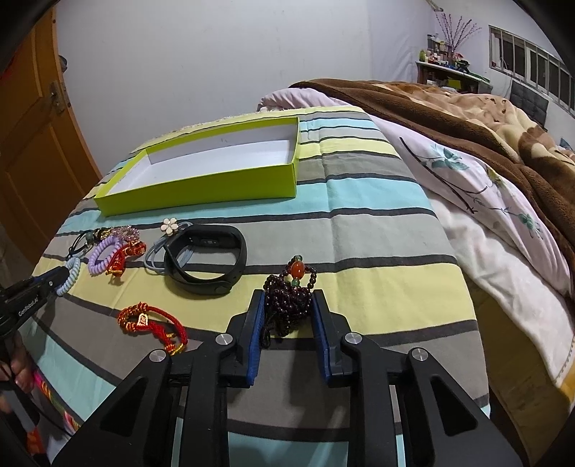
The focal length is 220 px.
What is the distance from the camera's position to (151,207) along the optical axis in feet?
0.718

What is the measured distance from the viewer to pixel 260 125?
0.946ft

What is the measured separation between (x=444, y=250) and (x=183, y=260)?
0.203 m

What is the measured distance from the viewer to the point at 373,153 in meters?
0.236

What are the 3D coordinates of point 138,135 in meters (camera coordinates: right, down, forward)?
(-0.897, -0.644, 1.018)

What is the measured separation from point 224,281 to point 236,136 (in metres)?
0.250

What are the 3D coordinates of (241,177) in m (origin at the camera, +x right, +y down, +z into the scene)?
(-0.039, -0.056, 0.186)

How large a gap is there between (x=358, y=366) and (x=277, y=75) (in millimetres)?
1545

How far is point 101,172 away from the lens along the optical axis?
102.2cm

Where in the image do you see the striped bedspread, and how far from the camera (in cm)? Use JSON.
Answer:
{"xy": [377, 252], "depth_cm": 14.4}

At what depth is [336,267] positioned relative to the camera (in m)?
0.143

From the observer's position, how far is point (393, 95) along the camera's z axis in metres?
0.540

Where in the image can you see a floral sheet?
(485, 201)

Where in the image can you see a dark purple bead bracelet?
(289,300)

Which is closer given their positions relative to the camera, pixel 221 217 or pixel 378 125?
pixel 221 217

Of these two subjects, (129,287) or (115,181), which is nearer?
(129,287)

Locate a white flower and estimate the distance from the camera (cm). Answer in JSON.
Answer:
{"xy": [169, 226], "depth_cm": 17.6}

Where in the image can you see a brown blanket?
(467, 119)

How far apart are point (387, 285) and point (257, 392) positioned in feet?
0.321

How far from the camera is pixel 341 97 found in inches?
20.98

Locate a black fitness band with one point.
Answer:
[206,259]

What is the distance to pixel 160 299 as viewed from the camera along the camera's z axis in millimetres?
141

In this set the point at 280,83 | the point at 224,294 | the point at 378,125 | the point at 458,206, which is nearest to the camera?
the point at 224,294
